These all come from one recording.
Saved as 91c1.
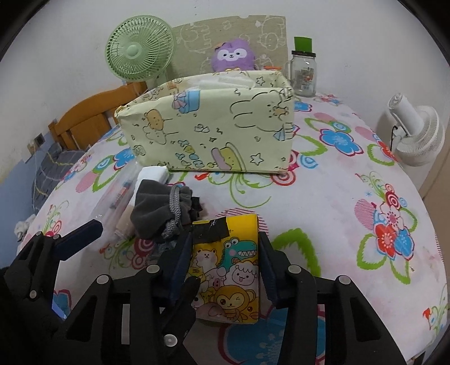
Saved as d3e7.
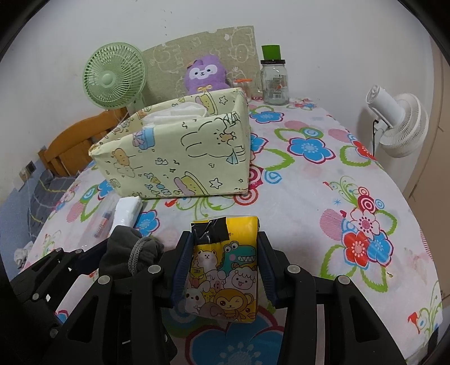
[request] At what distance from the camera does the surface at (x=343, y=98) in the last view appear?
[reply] 0.501 m, roughly.
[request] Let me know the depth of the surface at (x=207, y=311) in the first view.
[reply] Roughly 0.096 m.
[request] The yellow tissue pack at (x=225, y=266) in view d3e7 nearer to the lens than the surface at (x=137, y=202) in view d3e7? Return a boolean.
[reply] True
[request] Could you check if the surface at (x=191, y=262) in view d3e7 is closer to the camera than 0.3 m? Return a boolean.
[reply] True
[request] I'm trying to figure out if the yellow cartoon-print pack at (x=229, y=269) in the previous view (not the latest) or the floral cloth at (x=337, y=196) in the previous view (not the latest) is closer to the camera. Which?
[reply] The yellow cartoon-print pack.
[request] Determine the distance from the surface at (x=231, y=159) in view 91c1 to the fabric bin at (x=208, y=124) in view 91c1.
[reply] I'd say 0.047 m.
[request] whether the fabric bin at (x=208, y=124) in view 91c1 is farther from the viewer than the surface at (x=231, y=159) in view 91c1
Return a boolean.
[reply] False
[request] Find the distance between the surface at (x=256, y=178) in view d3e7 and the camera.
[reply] It's 0.223 m away.
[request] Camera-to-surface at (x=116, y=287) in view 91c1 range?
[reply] It's about 0.062 m away.
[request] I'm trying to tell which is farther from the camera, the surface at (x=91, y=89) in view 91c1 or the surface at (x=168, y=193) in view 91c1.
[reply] The more distant is the surface at (x=91, y=89) in view 91c1.
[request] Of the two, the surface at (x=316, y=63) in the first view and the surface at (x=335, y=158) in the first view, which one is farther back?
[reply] Farther: the surface at (x=316, y=63) in the first view
